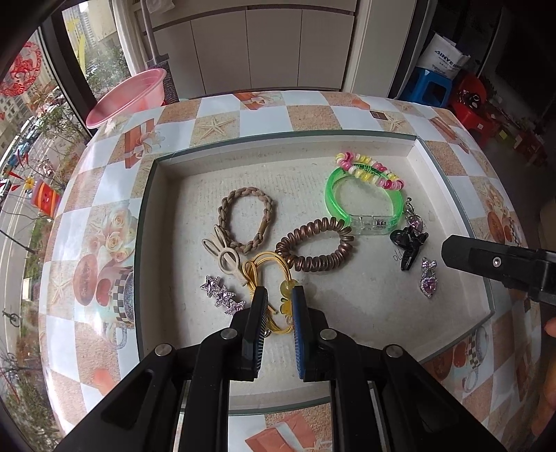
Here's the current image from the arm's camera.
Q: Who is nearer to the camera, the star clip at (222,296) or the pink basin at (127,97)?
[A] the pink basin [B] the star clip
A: [B] the star clip
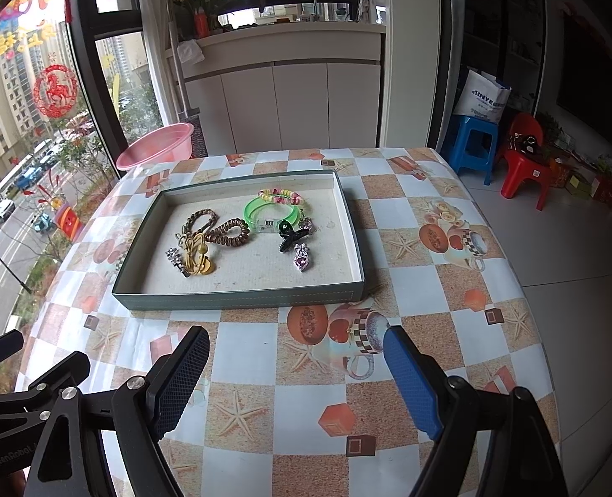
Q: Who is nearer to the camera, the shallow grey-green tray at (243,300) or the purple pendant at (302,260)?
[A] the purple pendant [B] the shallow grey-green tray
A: [B] the shallow grey-green tray
